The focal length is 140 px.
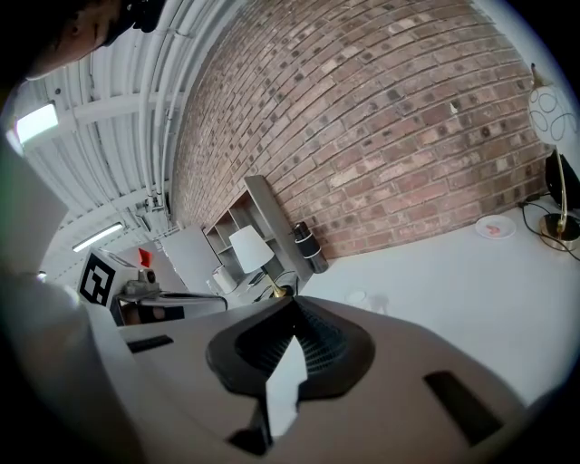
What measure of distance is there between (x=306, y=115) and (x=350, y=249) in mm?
619

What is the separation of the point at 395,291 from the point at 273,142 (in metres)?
0.766

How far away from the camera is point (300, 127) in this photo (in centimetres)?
49.8

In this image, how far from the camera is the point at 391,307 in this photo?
285 millimetres

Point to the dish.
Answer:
(494, 228)

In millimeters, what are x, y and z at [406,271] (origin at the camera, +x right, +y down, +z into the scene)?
(355, 130, 355)

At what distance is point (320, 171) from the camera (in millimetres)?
543

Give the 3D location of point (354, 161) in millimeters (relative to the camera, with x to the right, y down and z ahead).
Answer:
(225, -255, 455)

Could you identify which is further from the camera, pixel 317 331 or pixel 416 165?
pixel 416 165

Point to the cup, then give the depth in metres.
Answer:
(355, 295), 0.385 metres

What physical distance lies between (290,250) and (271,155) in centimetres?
49.4

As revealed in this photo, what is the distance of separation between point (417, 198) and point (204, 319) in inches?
23.78

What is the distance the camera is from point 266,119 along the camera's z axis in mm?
555

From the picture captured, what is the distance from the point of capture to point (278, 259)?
0.936 metres

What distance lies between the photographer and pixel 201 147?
93.9 centimetres

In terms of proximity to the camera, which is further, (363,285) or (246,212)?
(246,212)

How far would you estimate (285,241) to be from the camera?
2.283 feet

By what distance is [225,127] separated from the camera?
2.344 ft
